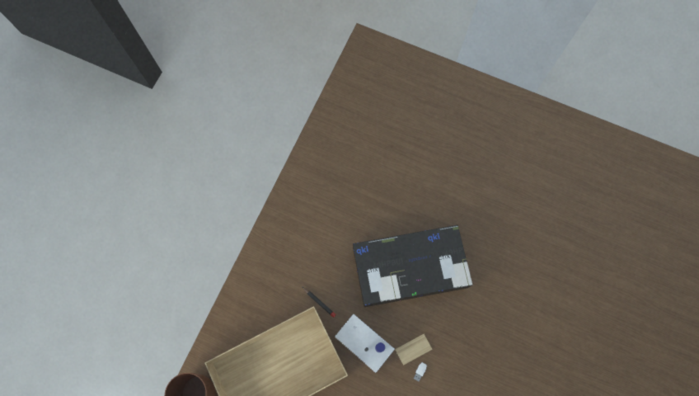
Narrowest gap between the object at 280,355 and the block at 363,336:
1.0 cm
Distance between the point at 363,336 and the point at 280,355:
17.0 cm
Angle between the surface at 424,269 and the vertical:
90 degrees
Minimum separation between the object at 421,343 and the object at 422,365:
1.3 cm
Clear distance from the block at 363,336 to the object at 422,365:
5.8 cm
